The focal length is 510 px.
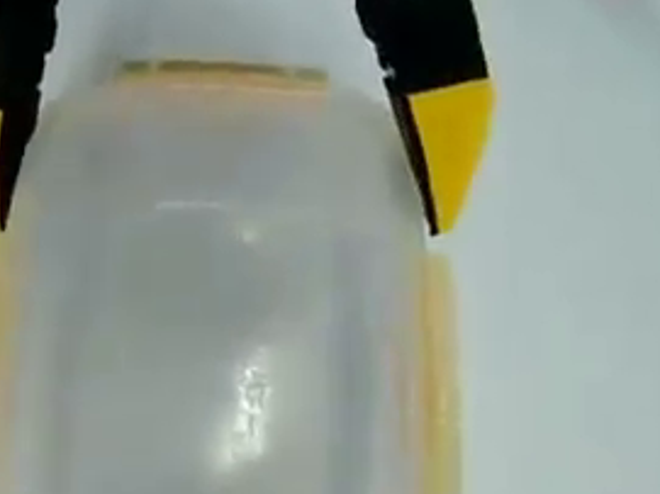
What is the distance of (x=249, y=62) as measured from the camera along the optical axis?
0.249 meters

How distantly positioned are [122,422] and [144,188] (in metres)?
0.096

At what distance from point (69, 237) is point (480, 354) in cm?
17.1

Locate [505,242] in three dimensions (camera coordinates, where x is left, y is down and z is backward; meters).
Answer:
(-0.081, -0.006, -0.230)

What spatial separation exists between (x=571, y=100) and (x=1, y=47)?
0.309 m

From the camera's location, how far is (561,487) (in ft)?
0.603

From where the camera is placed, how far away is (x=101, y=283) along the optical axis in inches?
7.09

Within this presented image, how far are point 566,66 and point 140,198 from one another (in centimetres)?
29.3

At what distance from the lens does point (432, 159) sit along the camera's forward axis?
0.121 metres

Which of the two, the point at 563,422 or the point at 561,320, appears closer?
the point at 563,422

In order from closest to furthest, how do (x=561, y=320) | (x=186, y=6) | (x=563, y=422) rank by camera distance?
(x=563, y=422)
(x=561, y=320)
(x=186, y=6)

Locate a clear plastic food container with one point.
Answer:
(198,405)

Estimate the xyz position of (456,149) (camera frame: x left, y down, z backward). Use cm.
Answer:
(-3.0, -2.4, -11.9)

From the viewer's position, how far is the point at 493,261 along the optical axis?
22.3 centimetres

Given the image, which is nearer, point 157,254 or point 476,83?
point 476,83

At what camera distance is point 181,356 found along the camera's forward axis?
0.568ft

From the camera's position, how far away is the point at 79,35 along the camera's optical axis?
0.805 feet

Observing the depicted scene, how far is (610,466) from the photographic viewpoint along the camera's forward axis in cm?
19.4
